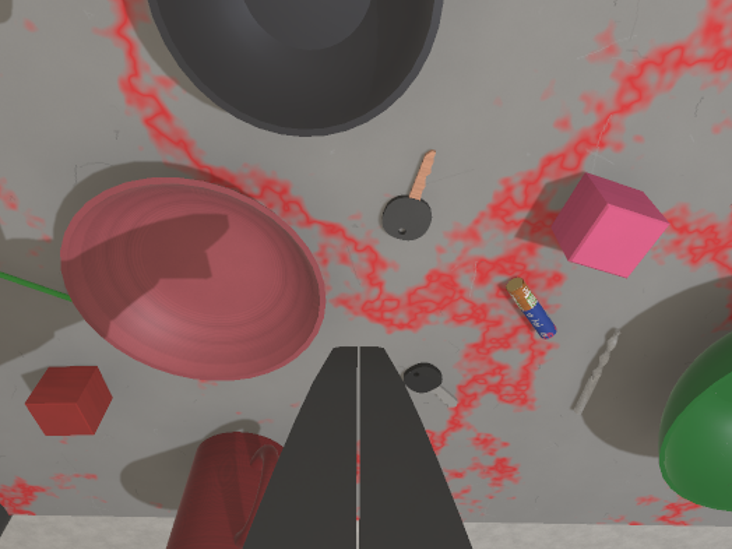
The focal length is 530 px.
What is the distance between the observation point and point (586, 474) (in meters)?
0.401

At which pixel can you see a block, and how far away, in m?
(608, 225), 0.229 m

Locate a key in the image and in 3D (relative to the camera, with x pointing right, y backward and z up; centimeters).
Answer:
(410, 207), at (2.2, -25.9, 3.3)

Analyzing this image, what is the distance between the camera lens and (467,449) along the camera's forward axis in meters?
0.383

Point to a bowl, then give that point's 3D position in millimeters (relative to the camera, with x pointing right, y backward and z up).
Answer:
(298, 27), at (-27, -210, 98)

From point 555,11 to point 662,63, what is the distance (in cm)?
5.3

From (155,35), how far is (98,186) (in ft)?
0.268

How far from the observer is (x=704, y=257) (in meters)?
0.278

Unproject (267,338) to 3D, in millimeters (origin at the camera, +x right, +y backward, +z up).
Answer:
(-56, -298, -36)

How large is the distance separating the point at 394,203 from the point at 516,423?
0.652 ft

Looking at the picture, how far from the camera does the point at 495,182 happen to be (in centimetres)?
25.3

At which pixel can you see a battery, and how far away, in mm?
(531, 308), 287 mm

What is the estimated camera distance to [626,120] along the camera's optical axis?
0.234 m

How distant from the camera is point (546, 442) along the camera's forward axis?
37.7 centimetres

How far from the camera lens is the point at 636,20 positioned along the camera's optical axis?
0.209 m

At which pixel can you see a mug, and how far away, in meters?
(214, 518), 0.323 meters

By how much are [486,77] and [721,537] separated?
2480 millimetres

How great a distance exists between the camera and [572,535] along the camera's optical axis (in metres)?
2.005

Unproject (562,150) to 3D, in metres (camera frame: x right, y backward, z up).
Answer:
(0.091, -0.243, 0.058)
